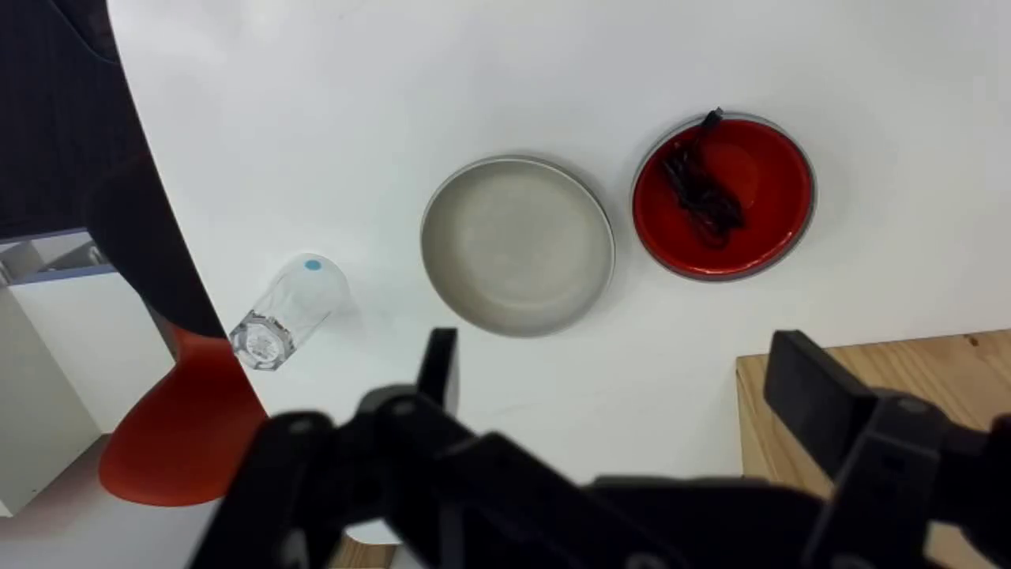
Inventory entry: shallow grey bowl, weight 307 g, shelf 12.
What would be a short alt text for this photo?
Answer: Gripper over a white table with tableware
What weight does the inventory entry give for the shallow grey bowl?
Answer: The entry gives its weight as 307 g.
Which of these two is further from the camera: the beige-grey bowl at [517, 245], the orange bowl at [778, 230]?
Answer: the beige-grey bowl
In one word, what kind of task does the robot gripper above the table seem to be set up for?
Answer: Manipulation
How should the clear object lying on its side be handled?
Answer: Grip it gently so it doesn't break or roll
